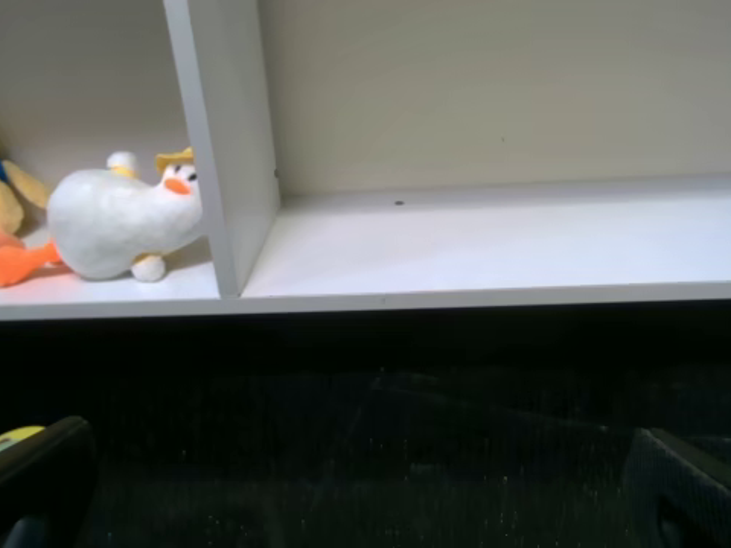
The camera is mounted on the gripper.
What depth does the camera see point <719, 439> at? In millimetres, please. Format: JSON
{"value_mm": 316}

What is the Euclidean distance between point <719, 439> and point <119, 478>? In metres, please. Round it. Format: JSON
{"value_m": 0.37}

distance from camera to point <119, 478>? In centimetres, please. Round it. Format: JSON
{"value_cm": 30}

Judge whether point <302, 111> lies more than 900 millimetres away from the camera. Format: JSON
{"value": false}

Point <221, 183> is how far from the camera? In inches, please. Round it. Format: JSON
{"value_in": 11}

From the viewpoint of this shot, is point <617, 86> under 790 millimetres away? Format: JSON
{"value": true}

